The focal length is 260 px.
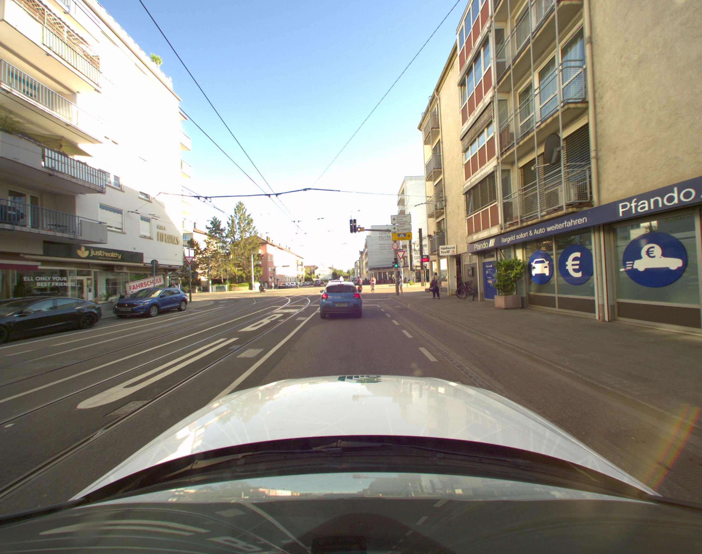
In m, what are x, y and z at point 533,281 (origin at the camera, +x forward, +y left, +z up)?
(9.60, -6.50, -0.21)

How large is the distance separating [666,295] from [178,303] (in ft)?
68.2

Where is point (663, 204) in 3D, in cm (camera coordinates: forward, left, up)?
(506, -593, 134)

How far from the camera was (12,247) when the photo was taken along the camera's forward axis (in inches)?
457

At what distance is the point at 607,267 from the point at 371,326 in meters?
6.47

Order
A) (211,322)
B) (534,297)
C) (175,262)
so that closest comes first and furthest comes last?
(534,297) < (211,322) < (175,262)

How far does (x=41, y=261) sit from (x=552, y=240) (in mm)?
23810

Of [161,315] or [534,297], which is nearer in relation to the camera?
[534,297]

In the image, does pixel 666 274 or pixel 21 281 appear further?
pixel 21 281

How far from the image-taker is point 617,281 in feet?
21.8

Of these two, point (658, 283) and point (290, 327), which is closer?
point (658, 283)

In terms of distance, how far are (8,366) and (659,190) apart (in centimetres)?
1351

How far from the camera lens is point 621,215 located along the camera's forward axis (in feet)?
19.1

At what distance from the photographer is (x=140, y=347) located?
21.6ft

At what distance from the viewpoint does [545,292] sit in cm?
900

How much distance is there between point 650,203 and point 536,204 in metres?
3.17

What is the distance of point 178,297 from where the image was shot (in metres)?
16.5

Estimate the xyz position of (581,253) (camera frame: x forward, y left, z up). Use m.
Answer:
(7.52, -6.47, 0.61)

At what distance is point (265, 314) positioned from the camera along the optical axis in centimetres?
1230

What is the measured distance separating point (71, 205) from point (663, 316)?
79.9ft

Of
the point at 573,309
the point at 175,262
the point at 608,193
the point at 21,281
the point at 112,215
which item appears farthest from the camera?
the point at 175,262

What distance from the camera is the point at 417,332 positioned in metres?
7.67

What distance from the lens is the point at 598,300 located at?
687cm
